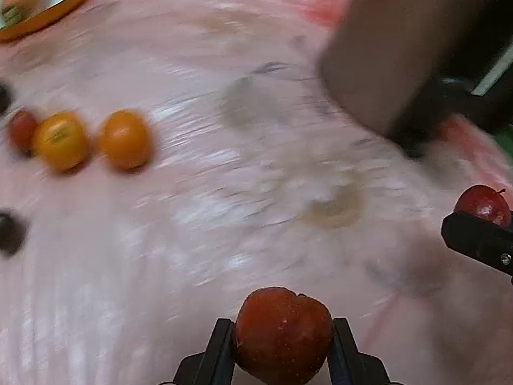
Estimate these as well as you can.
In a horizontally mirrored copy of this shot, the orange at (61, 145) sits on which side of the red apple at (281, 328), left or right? right
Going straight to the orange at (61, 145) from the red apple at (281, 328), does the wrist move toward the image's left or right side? left
